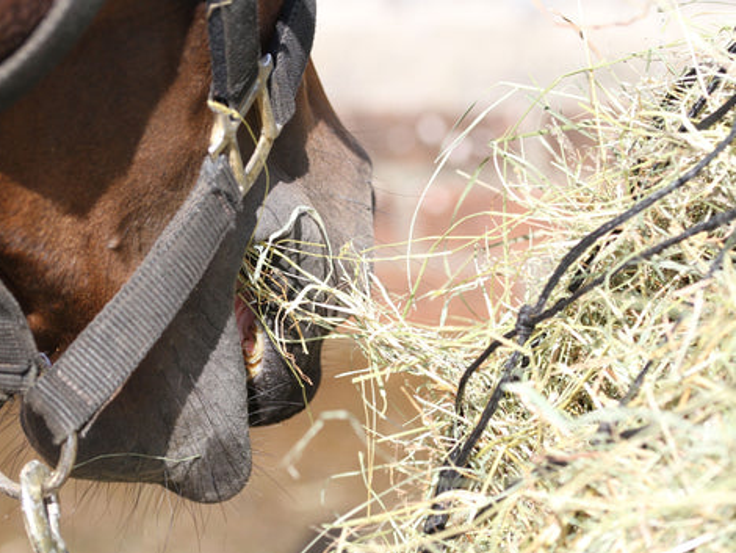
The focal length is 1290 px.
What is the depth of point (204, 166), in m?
0.55
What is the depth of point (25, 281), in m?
0.52
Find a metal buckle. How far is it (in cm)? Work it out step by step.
Position in the image: (238, 119)
Edges: (241, 191), (263, 55)
Size in pixels = √((263 − 241)² + (191 − 55)²) = 138 px
Actual size ≈ 6.0 cm
Depth = focal length × actual size ÷ size in pixels = 1290 × 6.0 ÷ 138 = 56.1 cm
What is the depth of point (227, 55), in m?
0.54
